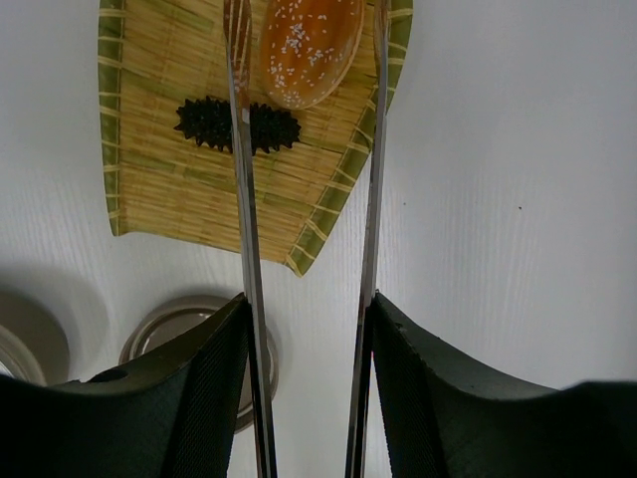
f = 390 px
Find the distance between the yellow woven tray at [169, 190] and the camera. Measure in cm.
24.4
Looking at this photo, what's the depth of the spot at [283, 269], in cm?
29.1
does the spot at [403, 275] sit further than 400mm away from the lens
No
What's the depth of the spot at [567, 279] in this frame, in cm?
32.2
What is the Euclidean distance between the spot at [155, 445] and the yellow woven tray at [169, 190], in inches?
8.1
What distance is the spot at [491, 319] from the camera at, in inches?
12.8
